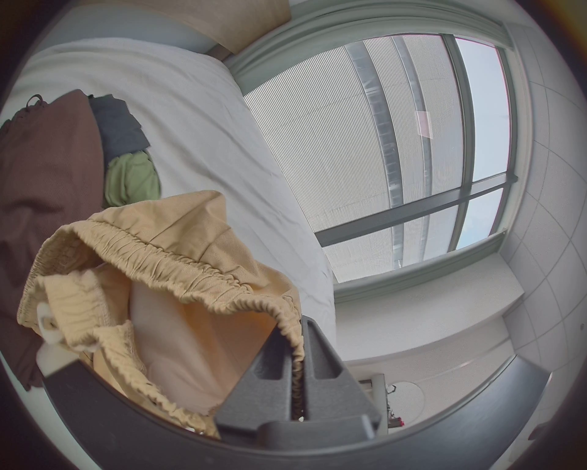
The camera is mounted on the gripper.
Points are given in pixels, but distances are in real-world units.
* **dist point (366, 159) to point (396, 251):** 1.06m
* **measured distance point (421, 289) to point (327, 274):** 1.45m
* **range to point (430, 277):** 1.61m
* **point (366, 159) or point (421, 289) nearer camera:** point (366, 159)
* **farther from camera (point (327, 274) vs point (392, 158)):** point (327, 274)
